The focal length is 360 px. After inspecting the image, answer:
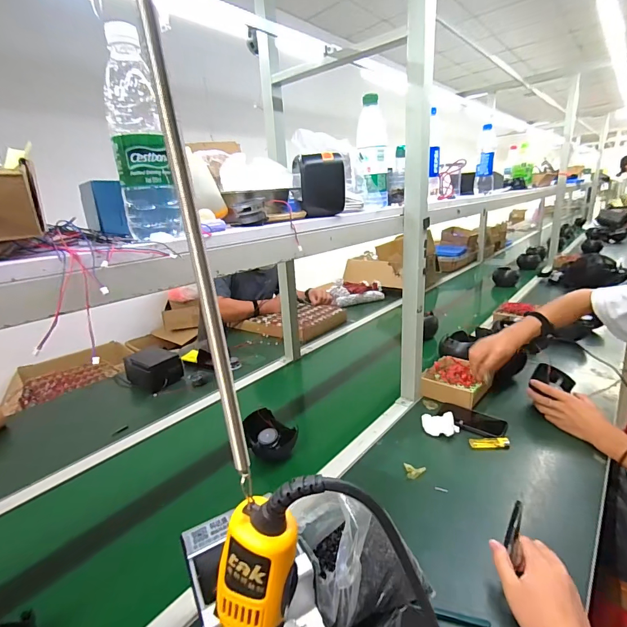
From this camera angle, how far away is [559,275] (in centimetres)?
189.1

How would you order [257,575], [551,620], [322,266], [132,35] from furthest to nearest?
[322,266]
[551,620]
[132,35]
[257,575]

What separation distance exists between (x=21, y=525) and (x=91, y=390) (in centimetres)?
39.0

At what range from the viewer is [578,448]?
0.766m

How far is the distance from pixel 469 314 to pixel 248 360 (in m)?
1.911

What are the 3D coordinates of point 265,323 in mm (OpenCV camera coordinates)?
(-194, 38, 1468)

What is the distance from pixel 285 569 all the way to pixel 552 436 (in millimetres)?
828

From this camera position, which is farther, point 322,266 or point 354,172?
point 322,266

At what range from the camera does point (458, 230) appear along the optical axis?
2.663m

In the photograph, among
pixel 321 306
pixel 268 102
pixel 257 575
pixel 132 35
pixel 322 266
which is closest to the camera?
pixel 257 575

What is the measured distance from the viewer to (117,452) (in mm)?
888

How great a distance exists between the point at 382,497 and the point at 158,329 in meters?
1.978

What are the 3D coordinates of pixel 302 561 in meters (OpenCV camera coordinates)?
(-0.013, 0.285, 0.421)

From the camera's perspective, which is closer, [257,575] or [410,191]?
[257,575]

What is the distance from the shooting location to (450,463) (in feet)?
2.461

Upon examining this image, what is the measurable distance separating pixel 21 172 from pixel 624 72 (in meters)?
2.635

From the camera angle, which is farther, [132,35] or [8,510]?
[8,510]

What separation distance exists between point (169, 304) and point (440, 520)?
2039mm

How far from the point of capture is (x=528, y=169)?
1.813 meters

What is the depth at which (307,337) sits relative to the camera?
1.405m

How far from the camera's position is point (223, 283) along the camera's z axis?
1.480 meters

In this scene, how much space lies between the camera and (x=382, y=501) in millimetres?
676

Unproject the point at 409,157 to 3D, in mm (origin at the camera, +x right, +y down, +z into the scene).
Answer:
(208, -340, 788)
